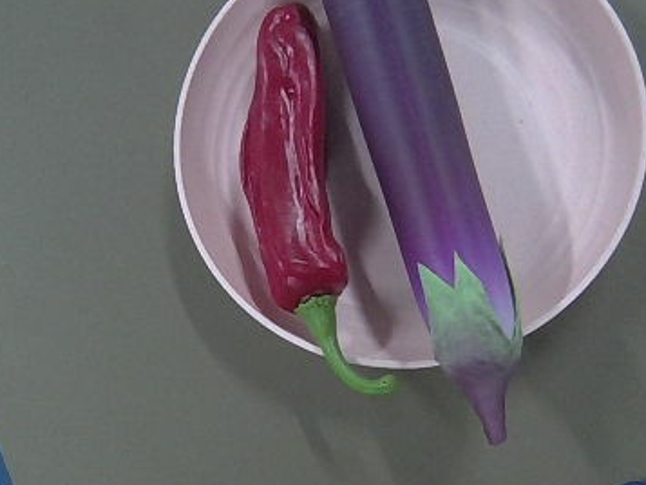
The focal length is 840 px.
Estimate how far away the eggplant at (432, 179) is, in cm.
32.9
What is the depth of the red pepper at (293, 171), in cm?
36.9
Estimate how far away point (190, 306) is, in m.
0.40
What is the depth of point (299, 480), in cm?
38.2
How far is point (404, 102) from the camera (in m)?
0.33
